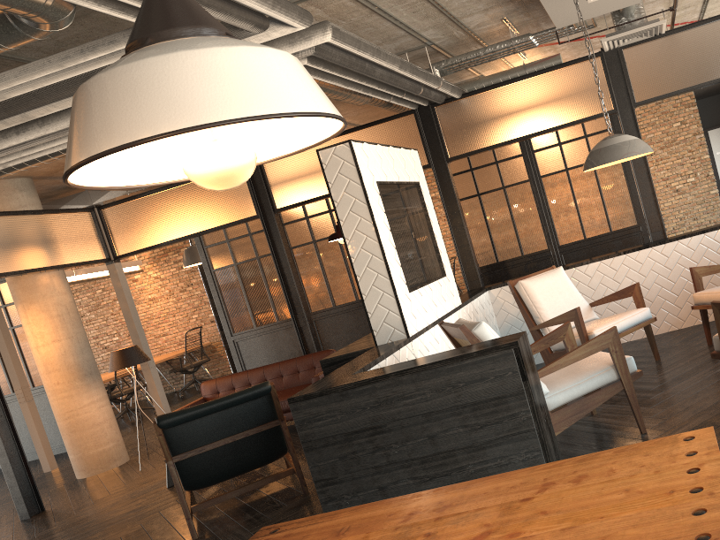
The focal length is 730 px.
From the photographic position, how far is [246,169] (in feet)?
3.55

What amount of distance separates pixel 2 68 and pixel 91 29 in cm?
73

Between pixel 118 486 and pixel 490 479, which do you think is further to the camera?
pixel 118 486

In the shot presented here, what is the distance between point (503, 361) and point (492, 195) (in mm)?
5424

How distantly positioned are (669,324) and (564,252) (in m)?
2.20

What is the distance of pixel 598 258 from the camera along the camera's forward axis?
6.42 meters

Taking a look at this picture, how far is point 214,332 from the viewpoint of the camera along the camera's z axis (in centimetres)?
1450

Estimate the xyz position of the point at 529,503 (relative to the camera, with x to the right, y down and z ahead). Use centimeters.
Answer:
(34, 48, 148)

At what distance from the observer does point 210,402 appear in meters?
5.01

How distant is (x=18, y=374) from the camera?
982 centimetres

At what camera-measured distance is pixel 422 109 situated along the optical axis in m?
7.65

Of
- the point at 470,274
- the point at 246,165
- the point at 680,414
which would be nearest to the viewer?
the point at 246,165

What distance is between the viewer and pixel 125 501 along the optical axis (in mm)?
6721

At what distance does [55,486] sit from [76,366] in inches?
49.5

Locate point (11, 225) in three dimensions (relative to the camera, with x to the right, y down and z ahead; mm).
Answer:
(-3181, -410, 8166)

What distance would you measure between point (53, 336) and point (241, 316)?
2.11 metres

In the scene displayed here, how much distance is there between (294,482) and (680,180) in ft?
27.5

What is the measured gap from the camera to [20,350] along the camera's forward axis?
36.6 ft

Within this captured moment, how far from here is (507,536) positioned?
1.36 m

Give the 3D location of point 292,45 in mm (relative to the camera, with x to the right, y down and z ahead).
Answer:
(-376, -1345, 4716)

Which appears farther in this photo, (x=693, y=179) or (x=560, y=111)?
(x=693, y=179)

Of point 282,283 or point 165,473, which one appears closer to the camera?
point 165,473

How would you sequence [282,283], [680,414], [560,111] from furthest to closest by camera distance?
[282,283]
[560,111]
[680,414]
